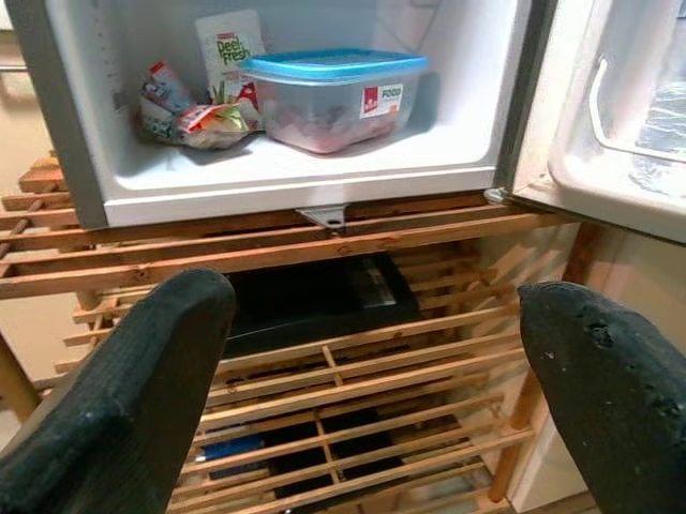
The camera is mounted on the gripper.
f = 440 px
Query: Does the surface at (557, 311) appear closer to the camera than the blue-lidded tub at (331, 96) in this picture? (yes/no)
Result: yes
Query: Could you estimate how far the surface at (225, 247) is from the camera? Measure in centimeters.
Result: 35.9cm
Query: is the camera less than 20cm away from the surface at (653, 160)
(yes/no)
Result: no
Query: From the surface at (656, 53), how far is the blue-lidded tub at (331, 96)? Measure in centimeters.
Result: 25.0cm
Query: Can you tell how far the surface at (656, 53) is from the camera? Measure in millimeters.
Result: 279mm
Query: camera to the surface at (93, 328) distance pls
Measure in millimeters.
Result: 571mm
